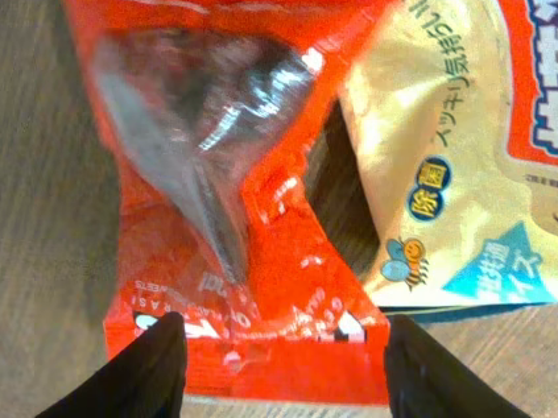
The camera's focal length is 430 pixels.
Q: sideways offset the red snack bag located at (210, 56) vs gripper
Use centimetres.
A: Just about 2.3 centimetres to the left.
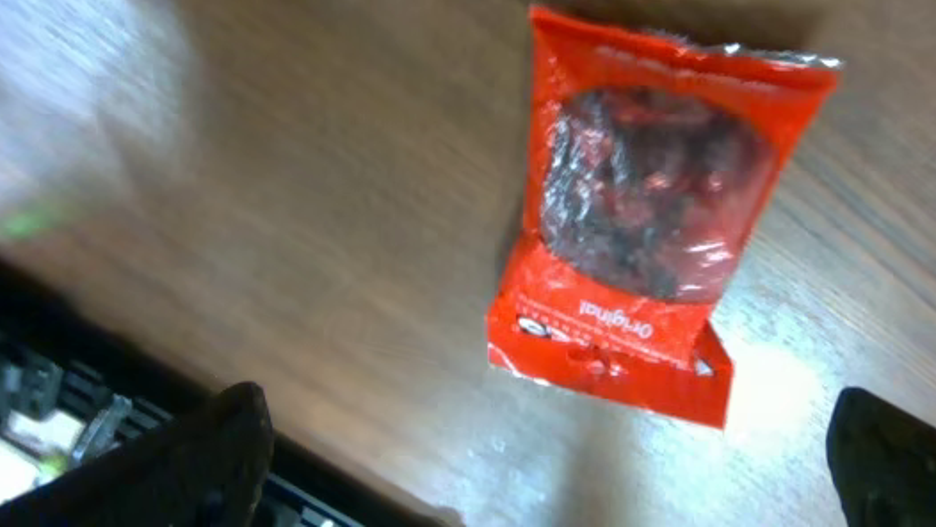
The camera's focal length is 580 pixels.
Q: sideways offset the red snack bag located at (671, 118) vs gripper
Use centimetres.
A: Just about 4.4 centimetres to the right.
